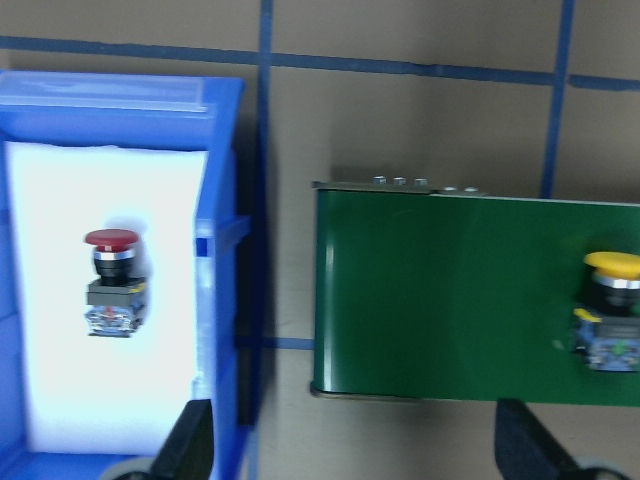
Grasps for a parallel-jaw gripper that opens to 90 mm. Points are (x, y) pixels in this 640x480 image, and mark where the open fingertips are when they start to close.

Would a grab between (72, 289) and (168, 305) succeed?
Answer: Yes

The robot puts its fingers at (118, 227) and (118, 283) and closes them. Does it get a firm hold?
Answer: No

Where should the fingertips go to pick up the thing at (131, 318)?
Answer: [[84, 283], [158, 281]]

